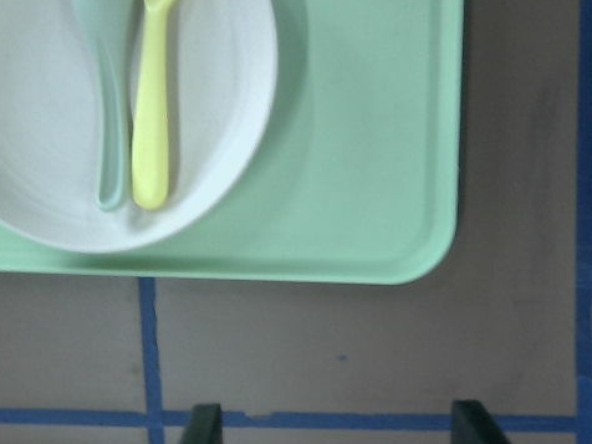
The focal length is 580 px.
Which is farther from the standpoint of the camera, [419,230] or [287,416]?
[287,416]

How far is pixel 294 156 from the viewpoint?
31.5 cm

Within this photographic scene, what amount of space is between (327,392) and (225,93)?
0.177 meters

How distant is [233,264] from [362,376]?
97mm

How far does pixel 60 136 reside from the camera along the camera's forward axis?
0.324 metres

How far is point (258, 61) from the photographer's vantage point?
296 mm

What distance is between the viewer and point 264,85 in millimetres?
289

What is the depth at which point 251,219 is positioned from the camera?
32.0 centimetres

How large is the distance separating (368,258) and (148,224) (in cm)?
12.4

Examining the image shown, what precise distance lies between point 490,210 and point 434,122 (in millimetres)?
56

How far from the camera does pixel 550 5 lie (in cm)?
29.8

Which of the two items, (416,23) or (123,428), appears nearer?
(416,23)

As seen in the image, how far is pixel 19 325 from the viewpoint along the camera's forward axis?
0.341m

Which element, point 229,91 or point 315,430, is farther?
point 315,430

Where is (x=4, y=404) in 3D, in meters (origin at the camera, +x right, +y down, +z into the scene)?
(-0.177, 0.111, 0.347)

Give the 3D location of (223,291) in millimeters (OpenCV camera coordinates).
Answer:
(-41, 40, 329)

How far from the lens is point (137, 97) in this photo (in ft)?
1.020

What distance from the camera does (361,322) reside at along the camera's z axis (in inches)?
12.76

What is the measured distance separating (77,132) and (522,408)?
292 millimetres

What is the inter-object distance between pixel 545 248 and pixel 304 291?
133 millimetres

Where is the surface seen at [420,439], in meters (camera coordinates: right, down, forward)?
(0.071, 0.124, 0.328)
